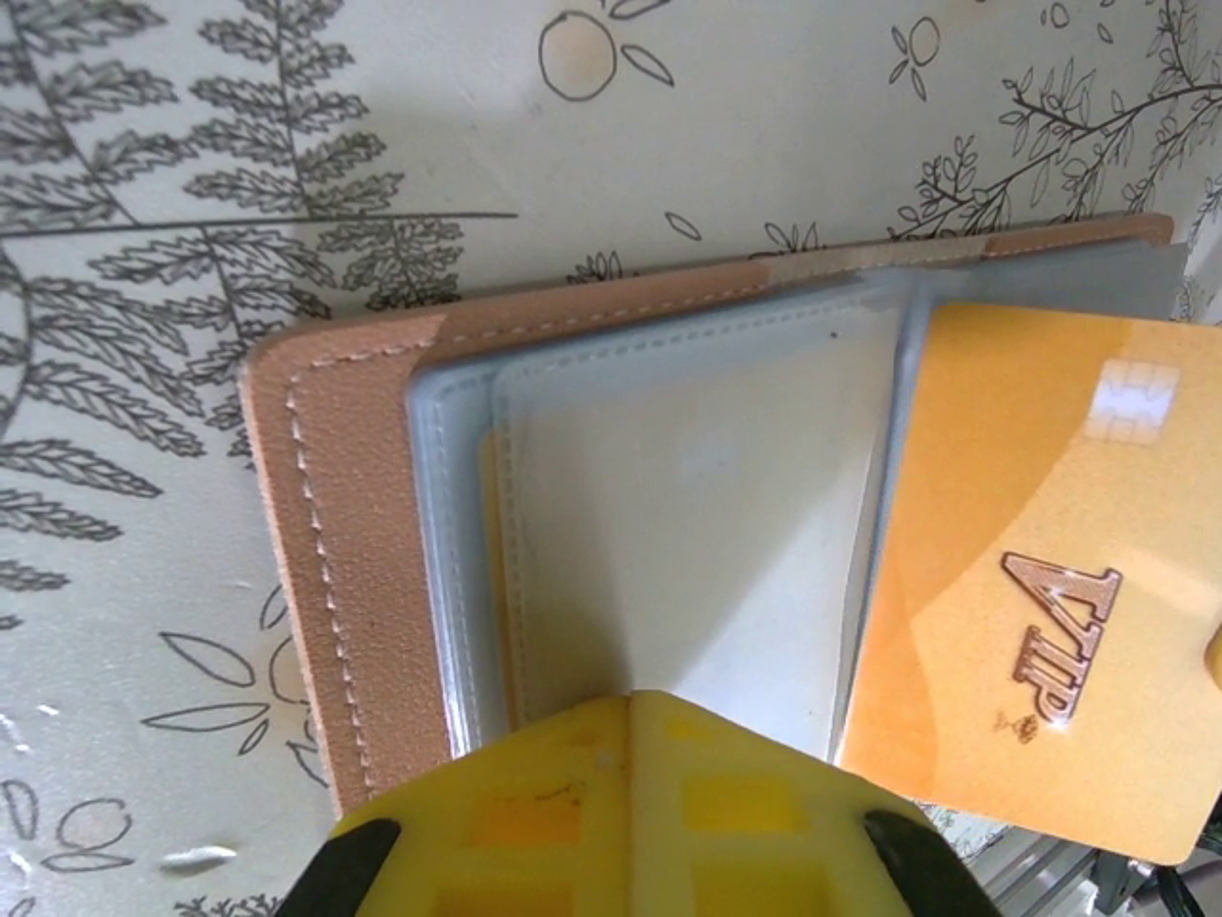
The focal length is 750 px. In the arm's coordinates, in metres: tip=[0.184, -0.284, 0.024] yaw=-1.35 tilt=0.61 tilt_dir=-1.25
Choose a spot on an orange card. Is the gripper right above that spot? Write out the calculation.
Orange card: pixel (1032, 593)
Where the gripper would land: (584, 685)
Offset right in the image ≈ 0.063 m
Offset up in the image ≈ 0.005 m
Image right, in the arm's axes = (cos(yaw), sin(yaw)) = (cos(-1.35), sin(-1.35)) = (0.219, -0.976)
Image up, in the arm's axes = (-sin(yaw), cos(yaw)) = (0.976, 0.219)
Move = offset right · image right + offset up · image up = 0.063 · (0.219, -0.976) + 0.005 · (0.976, 0.219) = (0.019, -0.060) m
Target = tip + move = (0.184, -0.284) + (0.019, -0.060) = (0.203, -0.344) m
Length of the move = √(0.019² + (-0.060)²) = 0.063 m
Lined up (within 0.02 m)? 0.063 ≥ 0.02, so no
